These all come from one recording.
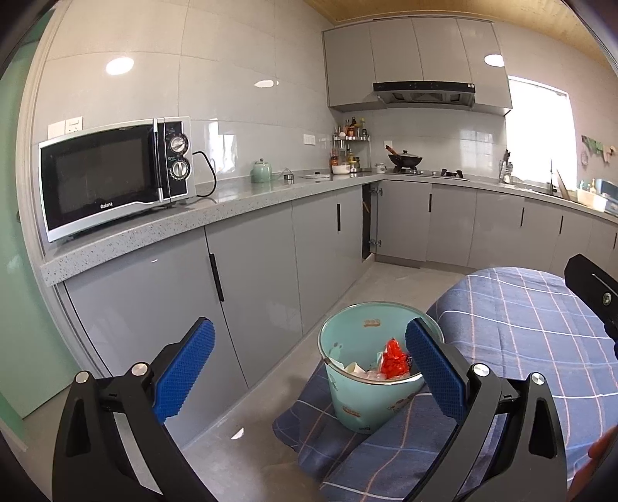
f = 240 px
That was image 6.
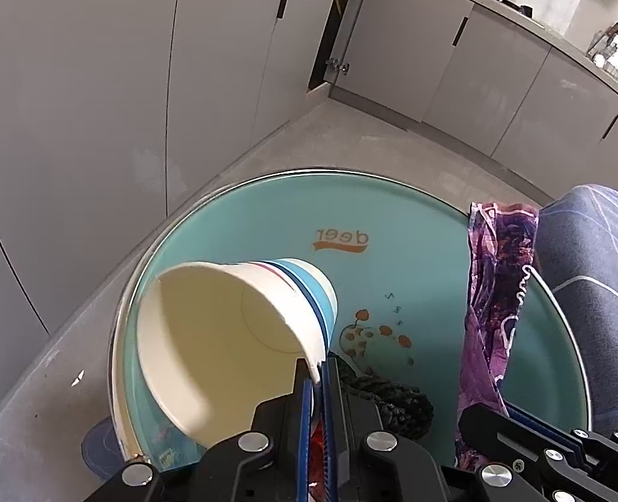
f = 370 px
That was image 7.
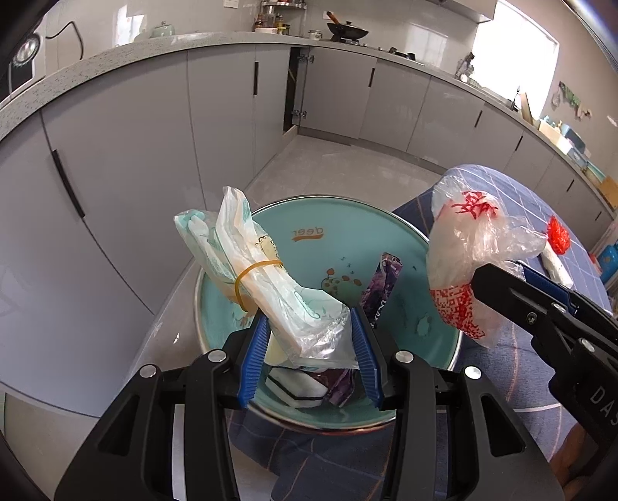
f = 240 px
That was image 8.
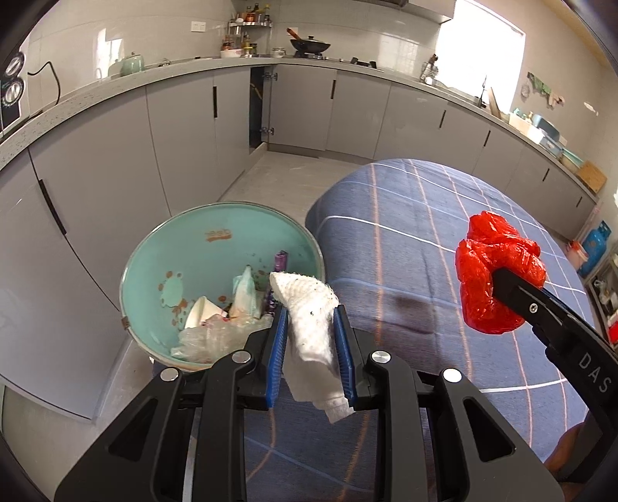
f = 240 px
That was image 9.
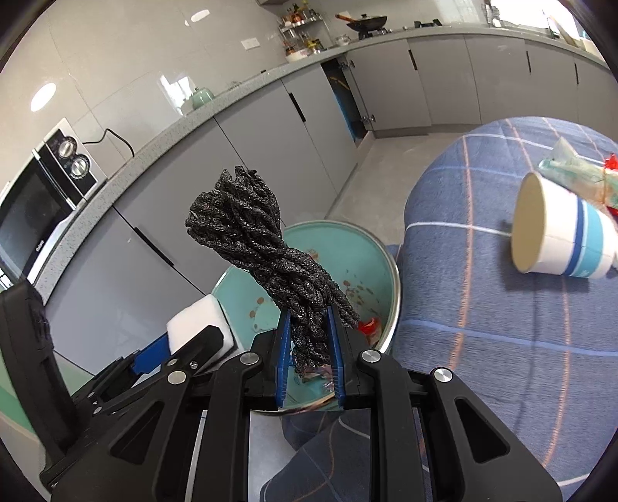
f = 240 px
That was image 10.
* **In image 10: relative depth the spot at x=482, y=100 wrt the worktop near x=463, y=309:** 2.8 feet.
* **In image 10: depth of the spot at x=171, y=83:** 2.9 feet.
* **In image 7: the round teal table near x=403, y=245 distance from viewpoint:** 0.8 feet.
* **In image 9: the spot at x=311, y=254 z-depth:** 0.8 feet.
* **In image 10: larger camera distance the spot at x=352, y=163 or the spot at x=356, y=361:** The spot at x=352, y=163.
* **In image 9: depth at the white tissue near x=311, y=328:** 0.3 feet.
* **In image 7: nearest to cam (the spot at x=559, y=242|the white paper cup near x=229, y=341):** The white paper cup near x=229, y=341.
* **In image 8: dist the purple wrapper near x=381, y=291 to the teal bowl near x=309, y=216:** 0.4 feet.
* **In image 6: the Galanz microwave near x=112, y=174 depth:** 1.4 feet.
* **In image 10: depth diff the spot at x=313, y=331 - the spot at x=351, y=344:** 0.1 feet.
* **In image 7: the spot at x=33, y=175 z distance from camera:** 1.3 feet.
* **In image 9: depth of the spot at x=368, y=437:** 0.5 feet.
